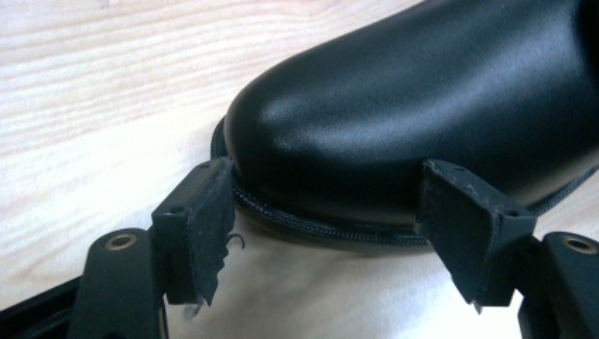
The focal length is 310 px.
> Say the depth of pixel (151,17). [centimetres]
18.3 cm
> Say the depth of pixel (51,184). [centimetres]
13.1 cm
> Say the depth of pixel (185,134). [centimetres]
14.9 cm
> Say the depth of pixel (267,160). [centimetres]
9.6 cm
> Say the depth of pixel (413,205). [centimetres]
10.1 cm
